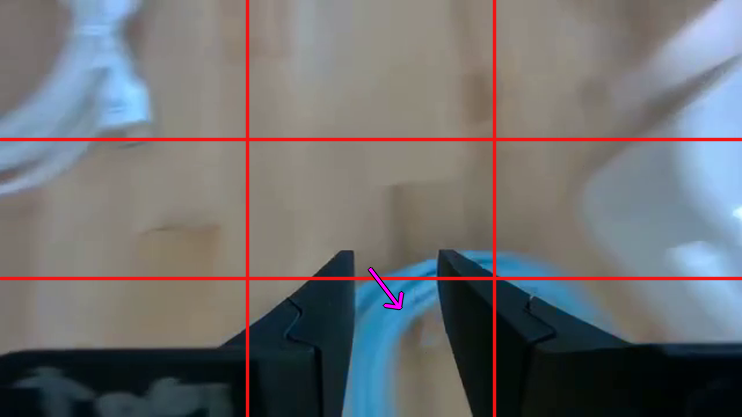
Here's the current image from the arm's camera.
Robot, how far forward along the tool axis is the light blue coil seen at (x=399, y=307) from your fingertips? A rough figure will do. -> Roughly 0.05 m
